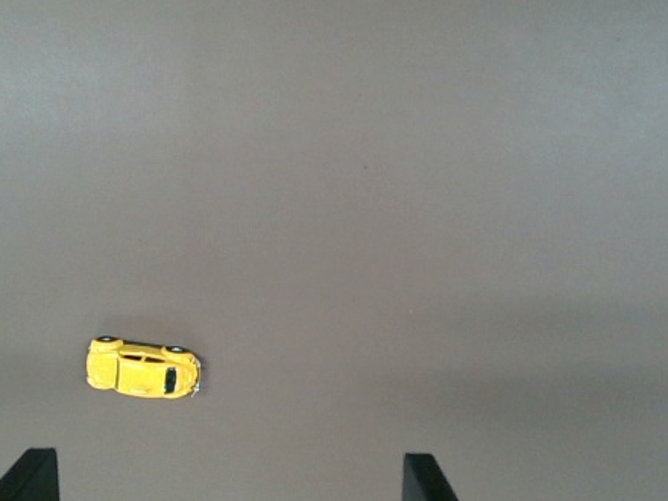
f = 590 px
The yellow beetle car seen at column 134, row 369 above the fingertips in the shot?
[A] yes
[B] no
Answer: A
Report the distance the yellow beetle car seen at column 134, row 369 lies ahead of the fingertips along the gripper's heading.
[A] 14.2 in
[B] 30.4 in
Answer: A
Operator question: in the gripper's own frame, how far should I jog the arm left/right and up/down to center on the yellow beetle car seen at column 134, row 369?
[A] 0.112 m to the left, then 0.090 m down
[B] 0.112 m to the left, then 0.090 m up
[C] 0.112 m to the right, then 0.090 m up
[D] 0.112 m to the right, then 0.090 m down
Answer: A
